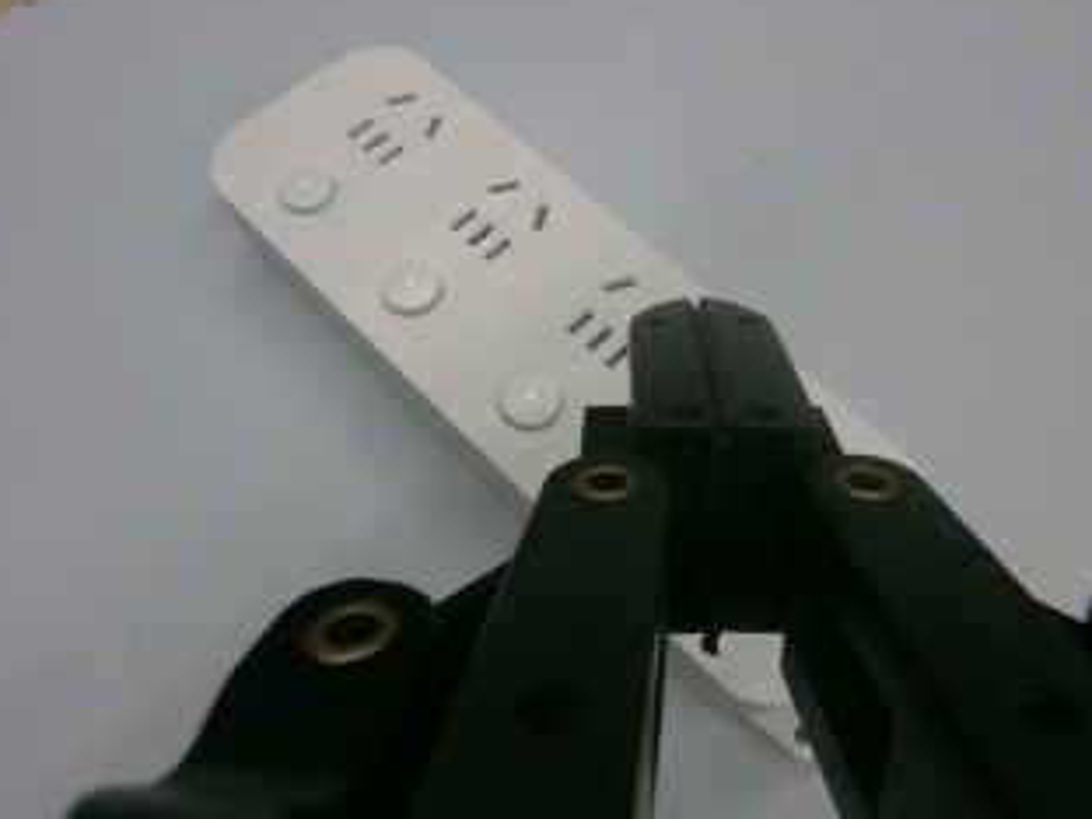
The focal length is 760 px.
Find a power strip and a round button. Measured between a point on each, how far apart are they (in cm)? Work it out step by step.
Power strip: pixel (474, 271), depth: about 19.2 cm
Round button: pixel (530, 397), depth: about 17.7 cm
Difference in the image plane: about 3.6 cm
Depth difference = 19.2 - 17.7 = 1.5 cm
Distance = sqrt(difference in the image plane^2 + depth difference^2) = sqrt(3.6^2 + 1.5^2) = 3.9 cm
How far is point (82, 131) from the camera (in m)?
0.24
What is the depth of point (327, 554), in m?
0.19
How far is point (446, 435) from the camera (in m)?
0.19
